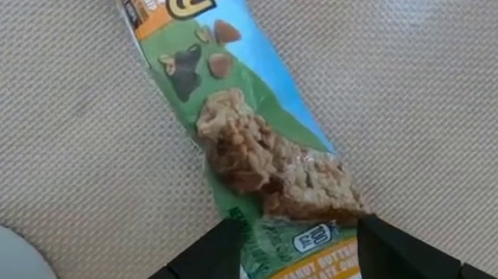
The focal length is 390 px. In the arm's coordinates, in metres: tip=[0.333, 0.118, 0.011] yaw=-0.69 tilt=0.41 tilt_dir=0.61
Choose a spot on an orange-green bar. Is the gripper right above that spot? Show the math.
Orange-green bar: at (233, 139)
Spot straight below the gripper: (294, 227)
Error right in the picture ≈ -0.018 m
Error up in the picture ≈ 0.025 m
Picture right, in the arm's axes = (cos(yaw), sin(yaw)) = (cos(-0.69), sin(-0.69)) = (0.771, -0.637)
Picture up, in the arm's axes = (-sin(yaw), cos(yaw)) = (0.637, 0.771)
Move = error right × picture right + error up × picture up = -0.018 × (0.771, -0.637) + 0.025 × (0.637, 0.771) = (0.002, 0.031) m
New position = tip + move = (0.333, 0.118) + (0.002, 0.031) = (0.335, 0.149) m
Distance to move = √(0.002² + 0.031²) = 0.031 m
Lined up (within 0.02 m)? 0.031 ≥ 0.02, so no
